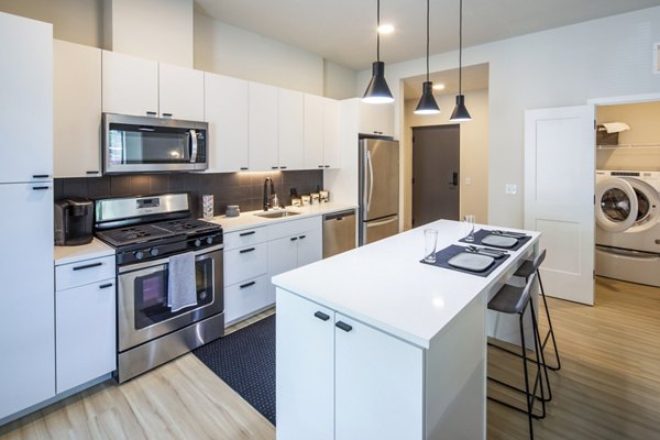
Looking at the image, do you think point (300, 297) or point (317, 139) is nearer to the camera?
point (300, 297)

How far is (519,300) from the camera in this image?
1984mm

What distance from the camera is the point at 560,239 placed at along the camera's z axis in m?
3.86

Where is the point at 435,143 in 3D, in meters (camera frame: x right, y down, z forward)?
(1.94, -1.41, 6.57)

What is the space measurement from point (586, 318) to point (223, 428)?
338 cm

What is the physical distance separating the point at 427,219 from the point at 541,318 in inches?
141

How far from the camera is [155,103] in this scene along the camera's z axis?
2785 millimetres

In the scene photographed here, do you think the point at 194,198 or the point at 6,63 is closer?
the point at 6,63

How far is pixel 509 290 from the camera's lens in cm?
231

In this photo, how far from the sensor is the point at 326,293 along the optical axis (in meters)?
1.54

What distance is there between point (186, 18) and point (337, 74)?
2.44m

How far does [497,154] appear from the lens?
4.31m

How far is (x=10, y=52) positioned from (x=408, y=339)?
7.96ft

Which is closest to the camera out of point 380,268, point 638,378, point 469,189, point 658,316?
point 380,268

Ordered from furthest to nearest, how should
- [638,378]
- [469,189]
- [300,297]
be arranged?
1. [469,189]
2. [638,378]
3. [300,297]

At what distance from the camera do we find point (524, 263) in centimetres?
262

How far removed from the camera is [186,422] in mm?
2043

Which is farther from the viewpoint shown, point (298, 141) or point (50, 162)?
point (298, 141)

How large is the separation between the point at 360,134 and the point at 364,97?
2.19m

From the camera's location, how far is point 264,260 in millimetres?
3395

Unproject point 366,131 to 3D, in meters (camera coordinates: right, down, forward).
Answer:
(0.47, -1.13, 4.55)

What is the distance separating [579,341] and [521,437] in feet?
4.82

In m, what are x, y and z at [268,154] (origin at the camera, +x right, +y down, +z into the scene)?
(-0.64, -0.69, 3.73)
